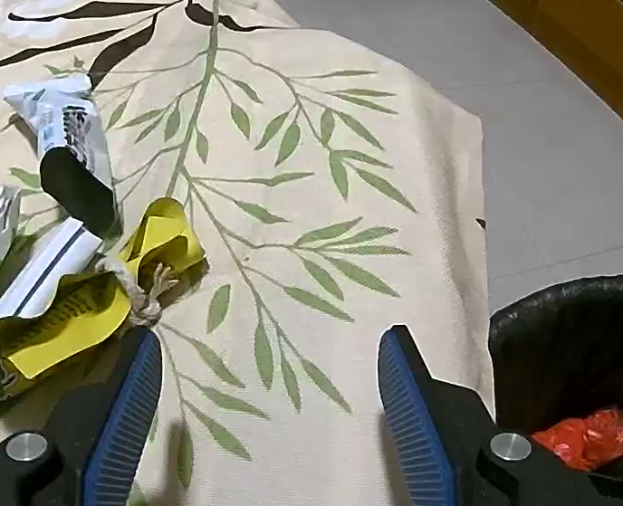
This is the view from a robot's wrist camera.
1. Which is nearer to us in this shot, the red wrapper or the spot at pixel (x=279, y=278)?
The spot at pixel (x=279, y=278).
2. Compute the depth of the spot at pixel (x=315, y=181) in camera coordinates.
7.8in.
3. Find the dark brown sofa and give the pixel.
I don't see a dark brown sofa.
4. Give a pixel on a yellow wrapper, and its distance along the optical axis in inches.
(x=81, y=307), 5.8in
